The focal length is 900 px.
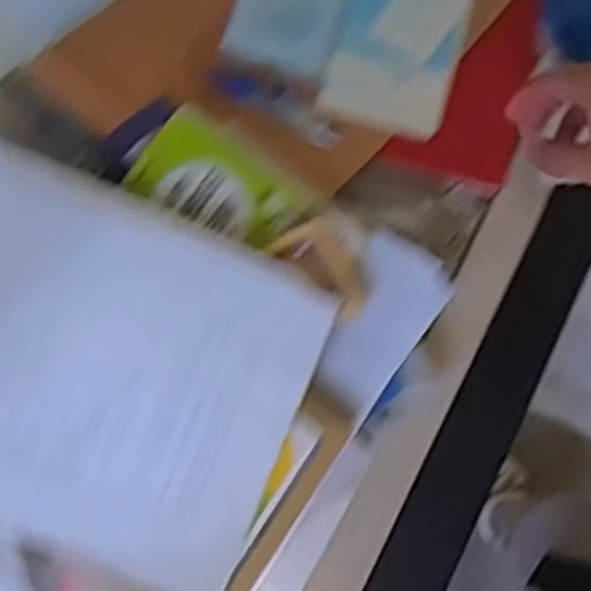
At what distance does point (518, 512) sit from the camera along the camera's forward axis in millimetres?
1282

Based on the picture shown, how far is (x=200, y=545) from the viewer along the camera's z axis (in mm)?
574

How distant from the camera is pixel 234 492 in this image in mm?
579

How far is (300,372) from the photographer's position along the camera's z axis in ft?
1.907

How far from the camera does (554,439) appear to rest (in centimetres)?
131.8

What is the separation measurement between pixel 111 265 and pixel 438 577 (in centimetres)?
37.0

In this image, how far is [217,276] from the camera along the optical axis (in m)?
0.590

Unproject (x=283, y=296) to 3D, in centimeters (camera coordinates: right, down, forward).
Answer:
(-0.8, 0.0, 58.2)

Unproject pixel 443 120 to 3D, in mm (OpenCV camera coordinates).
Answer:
(115, -136, 694)

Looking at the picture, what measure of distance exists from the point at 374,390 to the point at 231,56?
0.268 m

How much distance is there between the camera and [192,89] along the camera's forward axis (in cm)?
67.0

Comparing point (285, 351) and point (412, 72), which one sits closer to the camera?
point (285, 351)

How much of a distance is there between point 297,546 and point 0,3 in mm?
486

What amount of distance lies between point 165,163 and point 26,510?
245 millimetres

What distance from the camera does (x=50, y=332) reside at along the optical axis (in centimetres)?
59.6

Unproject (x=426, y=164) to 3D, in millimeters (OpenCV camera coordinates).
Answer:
(102, -102, 697)

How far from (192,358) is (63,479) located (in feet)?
0.359

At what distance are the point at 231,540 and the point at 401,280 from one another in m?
0.204

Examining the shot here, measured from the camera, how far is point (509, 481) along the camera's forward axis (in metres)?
1.293

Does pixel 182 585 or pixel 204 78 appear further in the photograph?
pixel 204 78
